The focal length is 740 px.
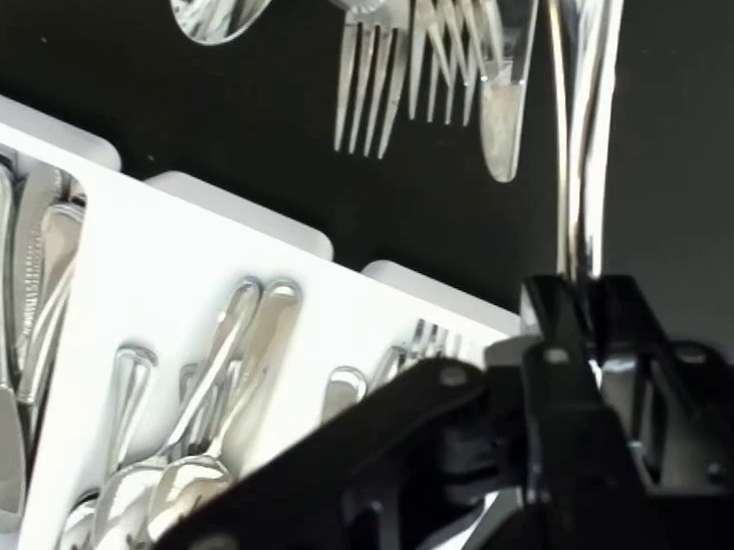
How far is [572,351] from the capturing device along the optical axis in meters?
0.128

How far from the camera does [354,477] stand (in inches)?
3.83

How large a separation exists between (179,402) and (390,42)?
208 millimetres

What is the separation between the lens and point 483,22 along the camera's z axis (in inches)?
10.36

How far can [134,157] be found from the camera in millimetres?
321

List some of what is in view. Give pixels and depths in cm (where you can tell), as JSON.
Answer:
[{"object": "slim silver utensil", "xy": [594, 69]}, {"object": "knife", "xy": [508, 113], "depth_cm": 27.9}, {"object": "white cutlery tray", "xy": [147, 245], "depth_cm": 33.3}]

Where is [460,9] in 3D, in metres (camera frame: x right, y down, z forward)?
(0.034, -0.096, 0.262)

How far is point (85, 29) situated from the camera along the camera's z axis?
0.296 meters

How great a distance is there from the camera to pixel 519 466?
12.3 cm

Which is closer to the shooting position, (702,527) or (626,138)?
(702,527)

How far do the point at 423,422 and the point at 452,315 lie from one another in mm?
174

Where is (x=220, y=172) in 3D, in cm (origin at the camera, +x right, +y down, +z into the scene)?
(-6.1, -4.3, 31.8)

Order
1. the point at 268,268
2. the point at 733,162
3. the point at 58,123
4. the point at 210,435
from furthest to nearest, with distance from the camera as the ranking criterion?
the point at 210,435 → the point at 268,268 → the point at 58,123 → the point at 733,162

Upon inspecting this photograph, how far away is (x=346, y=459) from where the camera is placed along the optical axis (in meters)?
0.101

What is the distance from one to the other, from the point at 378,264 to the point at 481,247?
0.045 metres

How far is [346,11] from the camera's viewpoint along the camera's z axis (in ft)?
0.887

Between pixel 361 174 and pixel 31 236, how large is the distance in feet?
0.469

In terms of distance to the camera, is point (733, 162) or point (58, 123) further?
point (58, 123)
